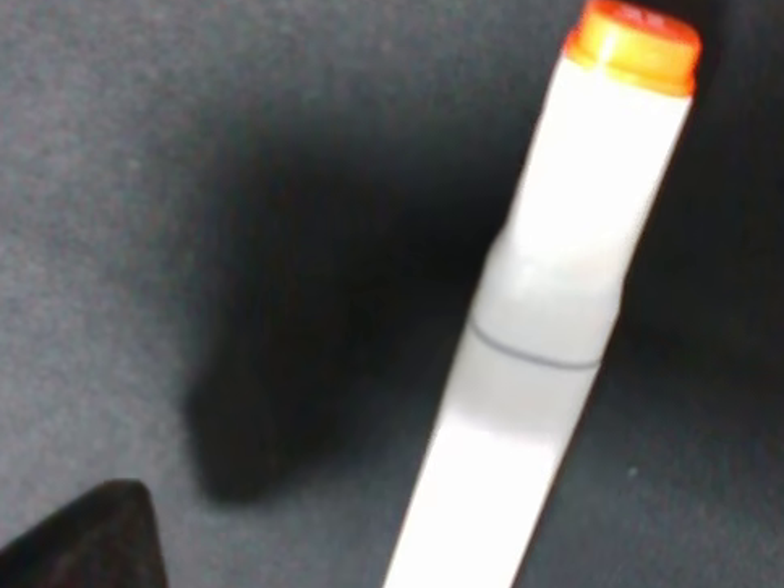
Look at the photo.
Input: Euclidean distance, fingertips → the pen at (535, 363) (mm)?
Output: ~32mm
